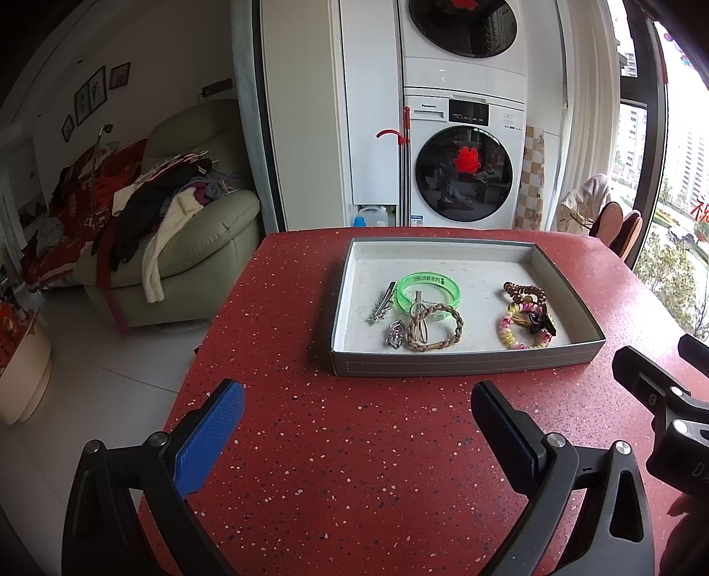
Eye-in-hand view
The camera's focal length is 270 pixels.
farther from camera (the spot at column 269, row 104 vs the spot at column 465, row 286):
the spot at column 269, row 104
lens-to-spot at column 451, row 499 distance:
15.1 cm
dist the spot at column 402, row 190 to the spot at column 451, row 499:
111.0 cm
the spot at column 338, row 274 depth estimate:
38.0 cm
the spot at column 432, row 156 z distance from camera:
110.2 cm
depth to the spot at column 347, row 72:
90.6 cm
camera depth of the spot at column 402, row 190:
106.9 cm
